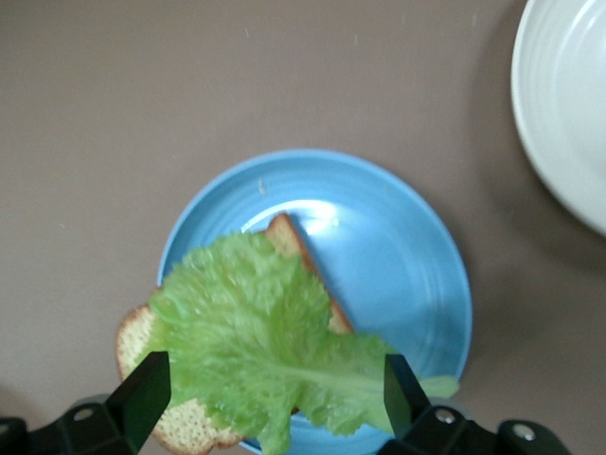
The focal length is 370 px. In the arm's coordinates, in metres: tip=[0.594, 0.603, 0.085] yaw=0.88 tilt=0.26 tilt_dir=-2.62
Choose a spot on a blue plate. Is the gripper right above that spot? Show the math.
Blue plate: at (385, 255)
Spot straight below the gripper: (304, 333)
Offset right in the image: about 0.045 m
Offset up in the image: about 0.040 m
Image right, in the arm's axes = (cos(yaw), sin(yaw)) = (cos(0.88), sin(0.88)) = (0.637, 0.771)
Image up, in the arm's axes = (-sin(yaw), cos(yaw)) = (-0.771, 0.637)
Move = offset right * image right + offset up * image up = 0.045 * (0.637, 0.771) + 0.040 * (-0.771, 0.637) = (-0.002, 0.060) m
New position = tip + move = (0.594, 0.603) + (-0.002, 0.060) = (0.592, 0.663) m
Distance to move = sqrt((-0.002)^2 + 0.060^2) = 0.060 m
Lined up (within 0.02 m)? 0.060 >= 0.02, so no
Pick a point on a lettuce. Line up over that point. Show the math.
Lettuce: at (240, 326)
Spot straight below the gripper: (304, 333)
Offset right in the image: about -0.031 m
Offset up in the image: about 0.006 m
Image right, in the arm's axes = (cos(yaw), sin(yaw)) = (cos(0.88), sin(0.88)) = (0.637, 0.771)
Image up, in the arm's axes = (-sin(yaw), cos(yaw)) = (-0.771, 0.637)
Move = offset right * image right + offset up * image up = -0.031 * (0.637, 0.771) + 0.006 * (-0.771, 0.637) = (-0.024, -0.020) m
New position = tip + move = (0.594, 0.603) + (-0.024, -0.020) = (0.570, 0.583) m
Distance to move = sqrt((-0.024)^2 + (-0.020)^2) = 0.031 m
Already lined up (within 0.02 m)? 0.031 >= 0.02, so no
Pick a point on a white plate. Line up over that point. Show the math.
White plate: at (559, 66)
Spot straight below the gripper: (304, 333)
Offset right in the image: about 0.139 m
Offset up in the image: about 0.146 m
Image right, in the arm's axes = (cos(yaw), sin(yaw)) = (cos(0.88), sin(0.88)) = (0.637, 0.771)
Image up, in the arm's axes = (-sin(yaw), cos(yaw)) = (-0.771, 0.637)
Move = offset right * image right + offset up * image up = 0.139 * (0.637, 0.771) + 0.146 * (-0.771, 0.637) = (-0.024, 0.200) m
New position = tip + move = (0.594, 0.603) + (-0.024, 0.200) = (0.570, 0.803) m
Distance to move = sqrt((-0.024)^2 + 0.200^2) = 0.201 m
Already lined up (within 0.02 m)? 0.201 >= 0.02, so no
